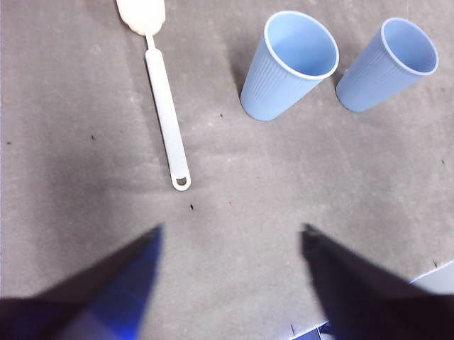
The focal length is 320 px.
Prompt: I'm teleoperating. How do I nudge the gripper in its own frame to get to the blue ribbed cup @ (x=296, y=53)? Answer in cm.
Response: You'd move 7.3 cm right, 6.7 cm up and 29.0 cm forward.

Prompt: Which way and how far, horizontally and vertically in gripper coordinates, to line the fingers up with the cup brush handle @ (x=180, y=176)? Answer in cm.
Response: Shift 5.5 cm left and 5.2 cm down.

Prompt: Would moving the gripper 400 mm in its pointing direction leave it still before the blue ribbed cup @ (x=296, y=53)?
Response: no

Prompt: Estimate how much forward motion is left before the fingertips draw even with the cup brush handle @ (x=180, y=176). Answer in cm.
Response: Roughly 20.6 cm ahead of the tips.

